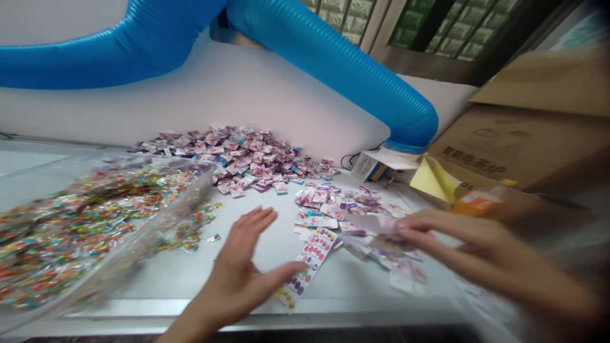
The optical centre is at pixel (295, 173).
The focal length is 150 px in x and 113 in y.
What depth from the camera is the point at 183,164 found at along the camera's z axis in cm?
55.8

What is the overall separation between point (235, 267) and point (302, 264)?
0.244 feet

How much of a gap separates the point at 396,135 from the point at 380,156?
0.416 ft

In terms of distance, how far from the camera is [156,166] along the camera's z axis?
0.539 m

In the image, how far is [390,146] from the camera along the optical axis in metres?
0.623

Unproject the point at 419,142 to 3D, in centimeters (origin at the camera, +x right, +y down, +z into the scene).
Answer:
(46.4, -15.3, 56.8)

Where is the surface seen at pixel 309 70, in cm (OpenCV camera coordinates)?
(4.0, -43.2, 47.8)

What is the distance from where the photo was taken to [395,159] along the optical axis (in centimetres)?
61.8

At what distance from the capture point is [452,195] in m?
0.595

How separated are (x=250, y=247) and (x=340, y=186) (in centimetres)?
57.7

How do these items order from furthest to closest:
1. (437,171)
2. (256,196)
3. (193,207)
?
(437,171) → (256,196) → (193,207)

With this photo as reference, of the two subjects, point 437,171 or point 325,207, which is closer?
point 325,207

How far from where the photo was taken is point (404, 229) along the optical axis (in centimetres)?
16.9

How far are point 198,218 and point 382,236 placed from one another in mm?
452

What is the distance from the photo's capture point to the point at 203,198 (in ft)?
1.596

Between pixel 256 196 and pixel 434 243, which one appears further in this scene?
pixel 256 196

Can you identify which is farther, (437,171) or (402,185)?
(402,185)

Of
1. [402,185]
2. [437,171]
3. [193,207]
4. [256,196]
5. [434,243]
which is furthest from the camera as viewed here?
[402,185]

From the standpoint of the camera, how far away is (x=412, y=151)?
59.5cm

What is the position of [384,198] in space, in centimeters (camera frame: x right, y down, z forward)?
(38.3, 14.3, 65.7)

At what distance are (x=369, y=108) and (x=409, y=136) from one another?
0.198m

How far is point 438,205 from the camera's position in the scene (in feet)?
2.156

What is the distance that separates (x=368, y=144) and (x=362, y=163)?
0.139 metres
